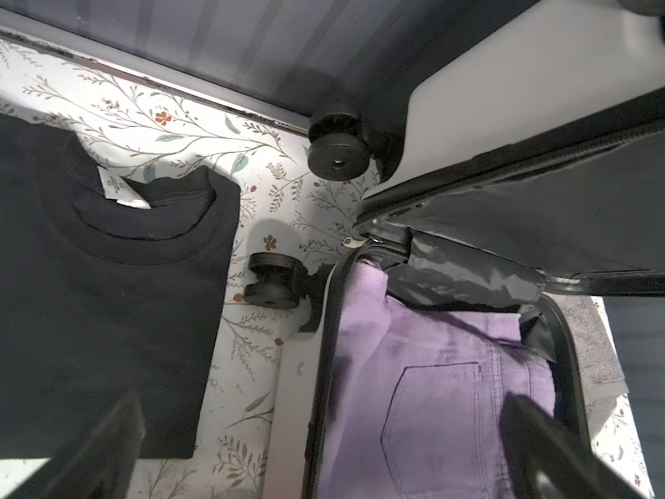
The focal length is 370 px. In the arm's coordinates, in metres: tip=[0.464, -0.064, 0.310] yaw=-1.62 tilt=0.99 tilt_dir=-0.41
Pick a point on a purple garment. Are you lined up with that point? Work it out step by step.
Purple garment: at (413, 473)
Spot straight below the gripper: (161, 398)
Gap right in the picture ≈ 0.243 m
Gap up in the picture ≈ -0.065 m
Picture right, in the arm's axes = (cos(yaw), sin(yaw)) = (cos(-1.62), sin(-1.62)) = (-0.049, -0.999)
Picture up, in the arm's axes = (-sin(yaw), cos(yaw)) = (0.999, -0.049)
Move = gap right * picture right + gap up * picture up = 0.243 * (-0.049, -0.999) + (-0.065) * (0.999, -0.049) = (-0.077, -0.240) m
New position = tip + move = (0.464, -0.064) + (-0.077, -0.240) = (0.387, -0.304) m
Length of the move = sqrt((-0.077)^2 + (-0.240)^2) = 0.252 m
Lined up (within 0.02 m)? 0.252 >= 0.02, so no
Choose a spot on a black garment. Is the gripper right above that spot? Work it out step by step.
Black garment: at (48, 300)
Spot straight below the gripper: (161, 398)
Gap right in the picture ≈ -0.095 m
Gap up in the picture ≈ 0.066 m
Picture right, in the arm's axes = (cos(yaw), sin(yaw)) = (cos(-1.62), sin(-1.62)) = (-0.049, -0.999)
Picture up, in the arm's axes = (-sin(yaw), cos(yaw)) = (0.999, -0.049)
Move = gap right * picture right + gap up * picture up = -0.095 * (-0.049, -0.999) + 0.066 * (0.999, -0.049) = (0.071, 0.092) m
New position = tip + move = (0.464, -0.064) + (0.071, 0.092) = (0.535, 0.028) m
Length of the move = sqrt(0.071^2 + 0.092^2) = 0.116 m
Lined up (within 0.02 m)? 0.116 >= 0.02, so no
